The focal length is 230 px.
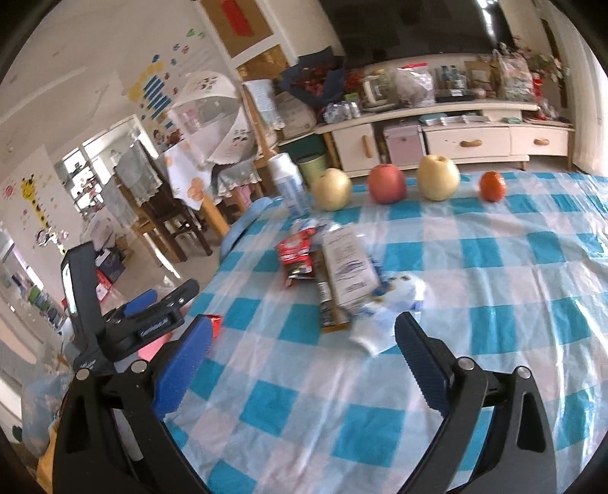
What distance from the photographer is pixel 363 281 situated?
0.861 ft

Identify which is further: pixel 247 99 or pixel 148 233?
pixel 148 233

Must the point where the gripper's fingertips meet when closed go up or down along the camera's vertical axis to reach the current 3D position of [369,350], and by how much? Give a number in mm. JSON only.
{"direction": "down", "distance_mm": 59}

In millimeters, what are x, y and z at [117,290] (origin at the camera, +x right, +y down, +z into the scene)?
(-2183, 448, 2038)

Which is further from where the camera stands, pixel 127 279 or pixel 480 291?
pixel 127 279

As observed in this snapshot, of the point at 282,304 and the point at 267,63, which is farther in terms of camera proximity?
the point at 267,63

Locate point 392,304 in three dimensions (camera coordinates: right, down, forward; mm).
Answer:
(87, 53, 221)

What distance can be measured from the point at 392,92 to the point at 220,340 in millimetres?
1434

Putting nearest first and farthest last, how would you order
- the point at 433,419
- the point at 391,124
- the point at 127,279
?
the point at 433,419 → the point at 391,124 → the point at 127,279

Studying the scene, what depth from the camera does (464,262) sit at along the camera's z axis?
0.24 metres

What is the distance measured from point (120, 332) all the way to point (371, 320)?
22.7 cm

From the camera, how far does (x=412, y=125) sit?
106.0cm

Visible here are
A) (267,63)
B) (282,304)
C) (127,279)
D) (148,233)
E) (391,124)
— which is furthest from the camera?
(127,279)

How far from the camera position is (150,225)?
1553 mm

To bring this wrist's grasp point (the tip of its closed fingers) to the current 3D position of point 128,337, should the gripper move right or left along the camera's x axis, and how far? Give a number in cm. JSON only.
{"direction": "left", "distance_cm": 14.3}

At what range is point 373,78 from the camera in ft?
3.40

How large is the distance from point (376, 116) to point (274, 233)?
106.0cm

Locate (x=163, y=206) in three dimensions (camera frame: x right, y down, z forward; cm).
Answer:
(-99.9, -31.4, 139.6)

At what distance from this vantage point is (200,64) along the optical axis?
1.38 metres

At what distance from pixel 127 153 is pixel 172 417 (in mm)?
1463

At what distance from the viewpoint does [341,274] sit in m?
0.28

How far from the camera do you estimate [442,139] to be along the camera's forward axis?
1.04 metres

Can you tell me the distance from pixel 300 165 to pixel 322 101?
0.49 meters

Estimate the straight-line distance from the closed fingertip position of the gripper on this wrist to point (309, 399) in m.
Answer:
0.13

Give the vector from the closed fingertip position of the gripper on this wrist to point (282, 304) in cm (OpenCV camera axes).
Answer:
(-3.4, 3.7, 18.9)

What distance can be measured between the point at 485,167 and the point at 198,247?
84.54 inches

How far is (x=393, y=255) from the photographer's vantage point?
307 mm
